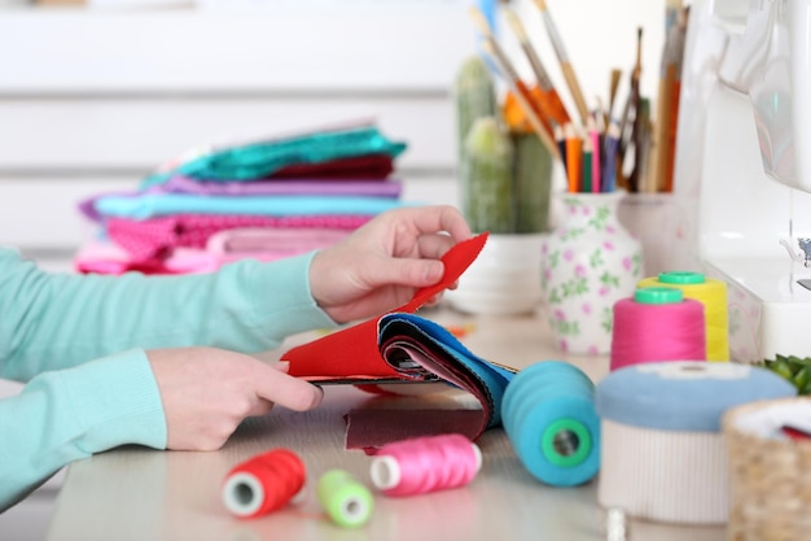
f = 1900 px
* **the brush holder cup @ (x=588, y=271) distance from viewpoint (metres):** 1.72
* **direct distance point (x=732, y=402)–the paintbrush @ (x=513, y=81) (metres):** 0.73
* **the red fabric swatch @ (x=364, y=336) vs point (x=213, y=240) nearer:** red fabric swatch @ (x=364, y=336)
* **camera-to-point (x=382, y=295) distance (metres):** 1.69
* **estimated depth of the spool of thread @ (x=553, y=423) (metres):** 1.24
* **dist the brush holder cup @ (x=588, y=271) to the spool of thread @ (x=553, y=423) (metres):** 0.50
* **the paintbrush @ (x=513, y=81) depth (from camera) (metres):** 1.83
